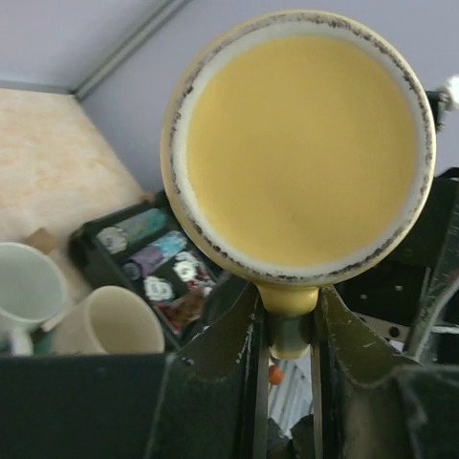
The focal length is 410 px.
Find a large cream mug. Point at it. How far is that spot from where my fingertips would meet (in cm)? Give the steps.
Where the fingertips would meet: at (290, 283), depth ≈ 14.9 cm
Large cream mug: at (288, 282), depth ≈ 9.0 cm
Ahead = object depth − fingertip depth = 9.0 − 14.9 = -5.9 cm
Right of the fingertips ≈ -0.1 cm
Down from the fingertips ≈ -0.8 cm
Straight-line distance = √(ahead² + right² + down²) = √((-5.9)² + (-0.1)² + (-0.8)²) = 6.0 cm
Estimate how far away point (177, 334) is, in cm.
59.4
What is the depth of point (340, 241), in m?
0.089
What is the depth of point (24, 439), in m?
0.030
